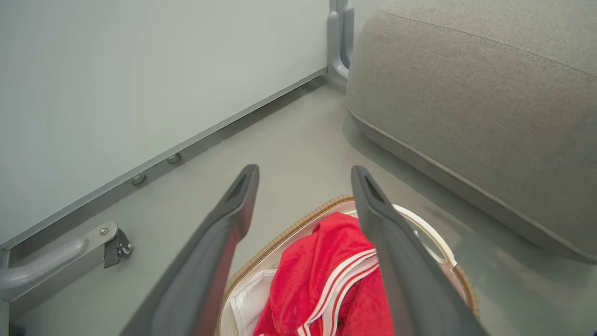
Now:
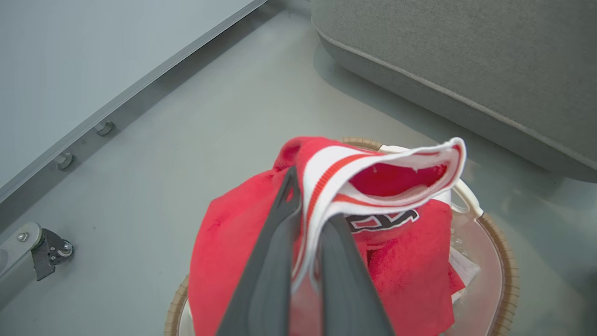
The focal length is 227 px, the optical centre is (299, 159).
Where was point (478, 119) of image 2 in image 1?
[471, 193]
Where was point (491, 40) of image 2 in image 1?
[473, 137]
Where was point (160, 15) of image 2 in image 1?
[235, 85]
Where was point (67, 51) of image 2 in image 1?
[170, 103]
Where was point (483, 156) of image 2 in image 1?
[478, 224]
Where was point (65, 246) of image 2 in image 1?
[128, 245]
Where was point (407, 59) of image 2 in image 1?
[414, 140]
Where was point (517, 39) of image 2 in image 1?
[491, 139]
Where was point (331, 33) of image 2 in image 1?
[358, 113]
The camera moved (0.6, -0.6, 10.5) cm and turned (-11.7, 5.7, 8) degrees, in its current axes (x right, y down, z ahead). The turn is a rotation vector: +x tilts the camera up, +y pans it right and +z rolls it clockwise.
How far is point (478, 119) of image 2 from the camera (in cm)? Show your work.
In image 1: (471, 193)
Lens distortion: small
Corrected for the turn = (471, 193) rotated by (11.7, -5.7, -8) degrees = (438, 125)
Parallax in x = 438 - 478 = -40 px
Pixels from centre = 438 - 299 = 139 px
Depth = (focal length × move right - pixels from centre × move ahead) / parallax = (227 × 0.6 - 139 × 10.5) / (-40) = (136.2 - 1459.5) / (-40) = -1323.3 / (-40) = 33.1 cm
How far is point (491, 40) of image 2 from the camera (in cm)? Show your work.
In image 1: (473, 137)
Lens distortion: too large to triangulate
Depth by eye ≈ 24.6 cm
